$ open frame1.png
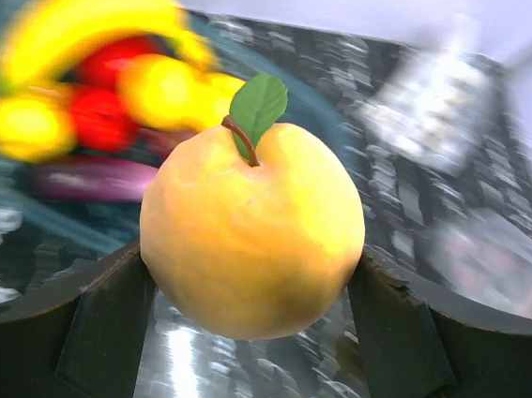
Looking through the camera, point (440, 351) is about 0.072 m away.
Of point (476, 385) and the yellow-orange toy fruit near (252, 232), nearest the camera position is point (476, 385).
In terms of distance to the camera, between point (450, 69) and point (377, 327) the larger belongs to point (450, 69).
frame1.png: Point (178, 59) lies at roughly 0.352 m from the camera.
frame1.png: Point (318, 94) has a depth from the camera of 0.525 m.
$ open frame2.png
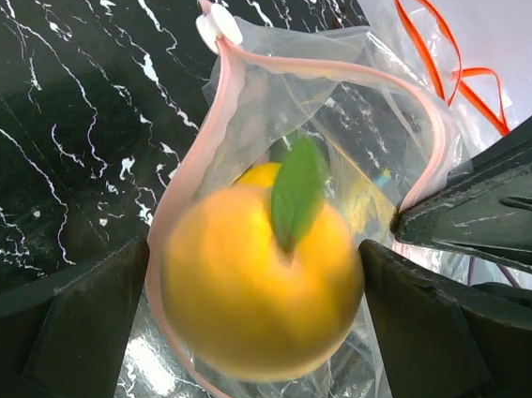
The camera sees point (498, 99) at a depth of 0.572 m.
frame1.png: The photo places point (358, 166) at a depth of 0.517 m.
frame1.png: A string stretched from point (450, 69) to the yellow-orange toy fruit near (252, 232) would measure 0.609 m.
